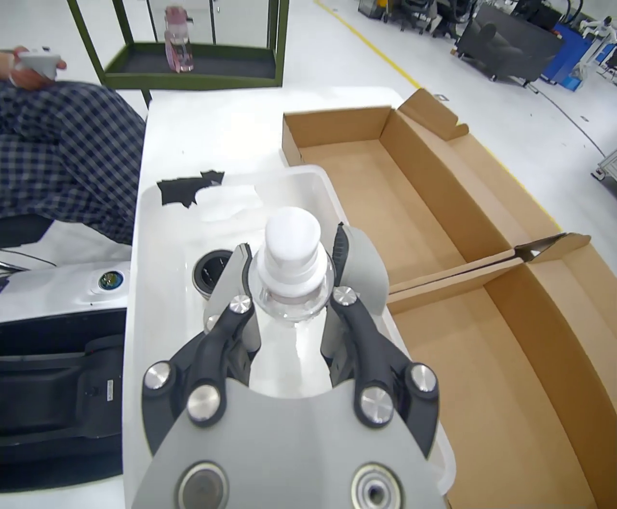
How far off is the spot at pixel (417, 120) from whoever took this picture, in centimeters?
43.9 cm
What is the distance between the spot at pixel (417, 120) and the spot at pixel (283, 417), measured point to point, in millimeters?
536 mm
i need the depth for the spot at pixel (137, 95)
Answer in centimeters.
146.1 cm
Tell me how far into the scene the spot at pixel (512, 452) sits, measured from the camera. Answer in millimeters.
212 mm
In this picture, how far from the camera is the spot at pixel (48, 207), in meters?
0.449 m
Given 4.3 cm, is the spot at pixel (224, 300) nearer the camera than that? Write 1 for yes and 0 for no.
0
